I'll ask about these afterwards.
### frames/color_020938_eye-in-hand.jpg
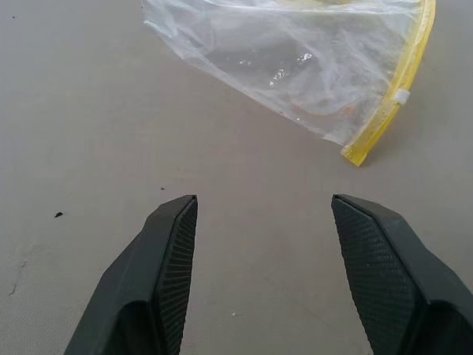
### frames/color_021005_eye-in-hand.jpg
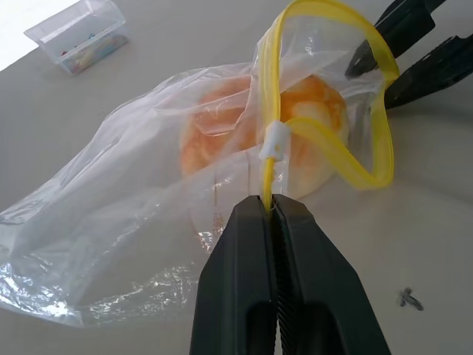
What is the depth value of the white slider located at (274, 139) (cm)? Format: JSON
{"result_cm": 9.7}

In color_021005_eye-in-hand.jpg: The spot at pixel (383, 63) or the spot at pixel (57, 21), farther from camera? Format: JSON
{"result": "spot at pixel (57, 21)"}

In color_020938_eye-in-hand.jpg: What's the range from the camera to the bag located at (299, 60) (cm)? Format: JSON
{"result_cm": 19.2}

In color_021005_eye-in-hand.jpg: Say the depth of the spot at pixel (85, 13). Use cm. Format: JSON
{"result_cm": 44.7}

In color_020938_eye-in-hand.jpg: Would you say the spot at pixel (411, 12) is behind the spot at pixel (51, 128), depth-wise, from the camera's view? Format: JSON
{"result": true}

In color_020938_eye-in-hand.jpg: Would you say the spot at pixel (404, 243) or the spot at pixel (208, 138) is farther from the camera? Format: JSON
{"result": "spot at pixel (208, 138)"}

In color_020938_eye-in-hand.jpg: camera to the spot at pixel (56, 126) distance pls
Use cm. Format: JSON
{"result_cm": 15.9}

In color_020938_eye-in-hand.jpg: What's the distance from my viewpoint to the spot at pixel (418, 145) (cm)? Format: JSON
{"result_cm": 16.2}

